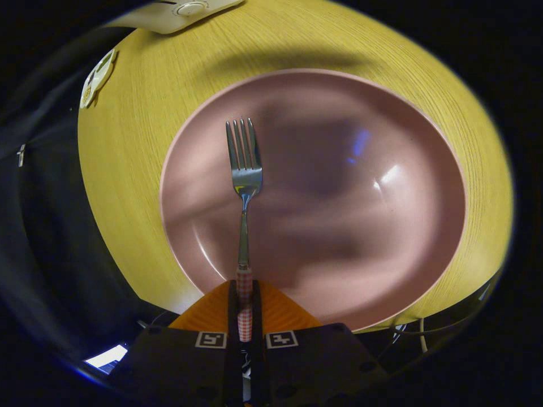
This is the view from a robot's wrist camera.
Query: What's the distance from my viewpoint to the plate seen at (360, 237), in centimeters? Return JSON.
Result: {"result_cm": 11.2}
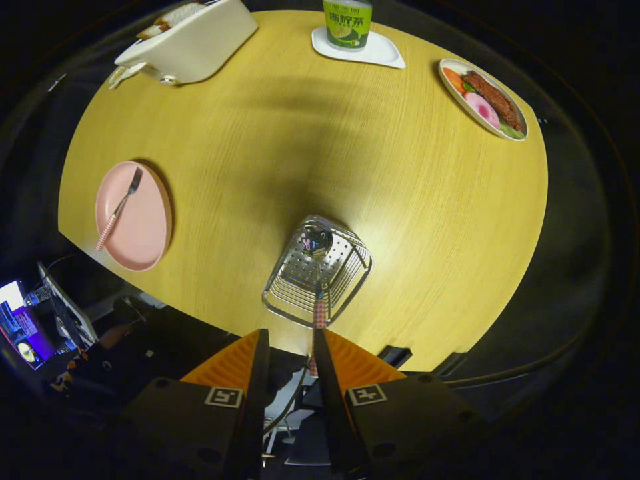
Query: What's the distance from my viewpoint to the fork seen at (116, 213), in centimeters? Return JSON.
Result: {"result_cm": 26.2}
